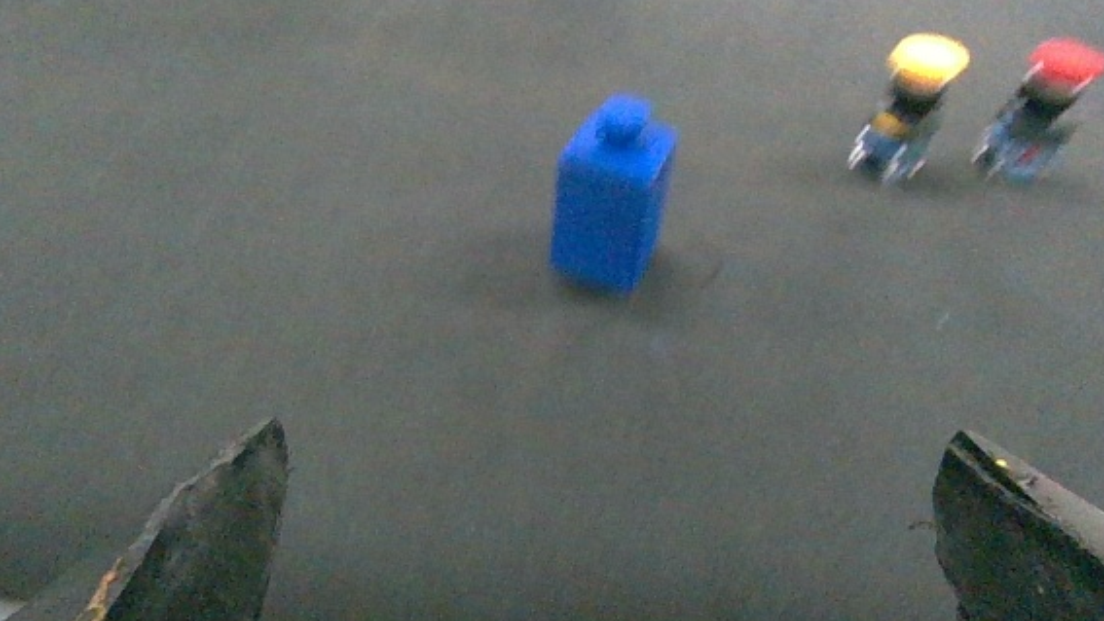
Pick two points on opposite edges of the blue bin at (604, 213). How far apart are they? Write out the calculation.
True size ~ 9.7 cm
Edges: (589, 284), (630, 98)
Apparent size = sqrt((630 - 589)**2 + (284 - 98)**2) = 190 px
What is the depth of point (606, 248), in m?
0.385
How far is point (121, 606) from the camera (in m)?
0.068
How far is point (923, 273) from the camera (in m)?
0.423
